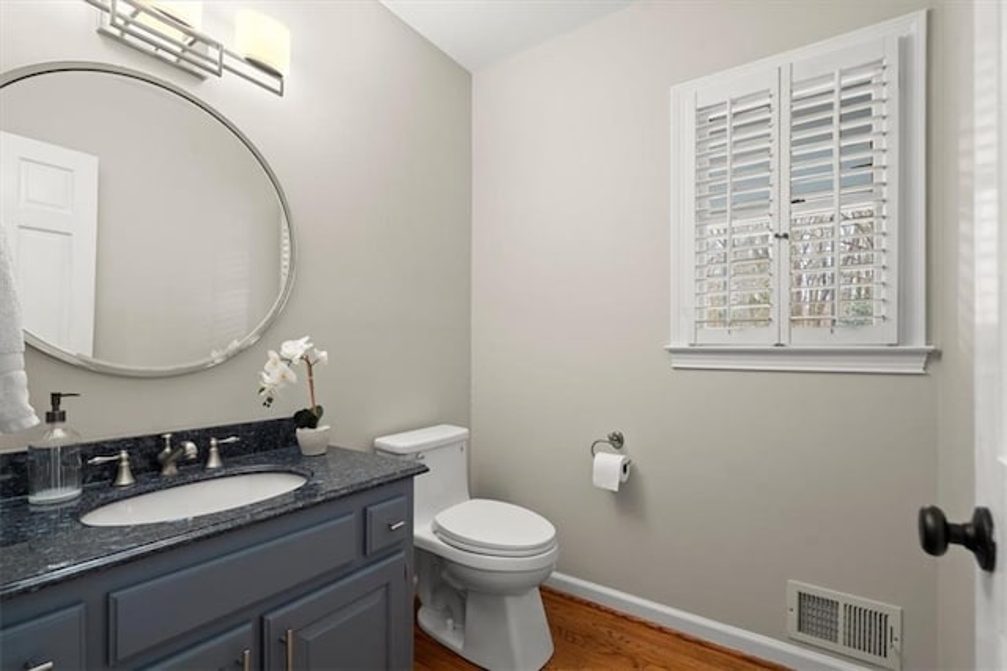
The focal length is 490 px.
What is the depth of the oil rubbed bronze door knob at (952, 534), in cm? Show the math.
Endpoints: (919, 539), (995, 540)
Physical size ≈ 8.2 cm
Size in the image = √((995 − 919)² + (540 − 539)²) = 76 px
Distance from the camera = focal length × physical size / size in the image = 490 × 8.2 / 76 = 52.9 cm
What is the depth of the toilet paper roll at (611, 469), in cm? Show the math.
Endpoints: (611, 452), (611, 491)
Physical size ≈ 16.6 cm
Size in the image = 491 − 452 = 39 px
Distance from the camera = focal length × physical size / size in the image = 490 × 16.6 / 39 = 208.6 cm
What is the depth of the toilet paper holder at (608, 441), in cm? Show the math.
Endpoints: (590, 445), (625, 441)
Physical size ≈ 15.0 cm
Size in the image = √((625 − 590)² + (445 − 441)²) = 35 px
Distance from the camera = focal length × physical size / size in the image = 490 × 15.0 / 35 = 210.0 cm
